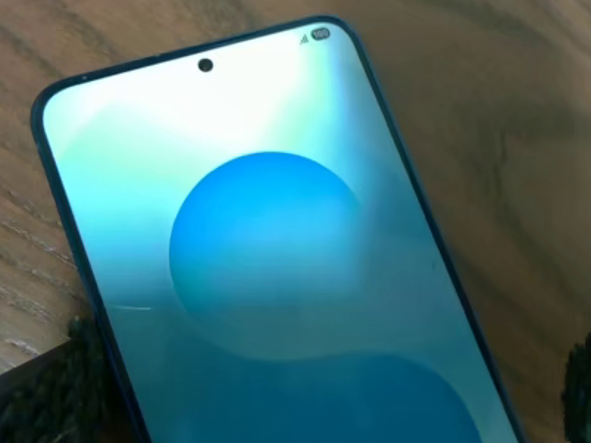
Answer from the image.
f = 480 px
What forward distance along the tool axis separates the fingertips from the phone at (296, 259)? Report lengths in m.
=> 0.020 m from the fingertips.
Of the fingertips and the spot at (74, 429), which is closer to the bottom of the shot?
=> The spot at (74, 429) is nearer the bottom of the shot than the fingertips.
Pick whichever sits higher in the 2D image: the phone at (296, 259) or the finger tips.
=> In the 2D image, the phone at (296, 259) appears higher than the finger tips.
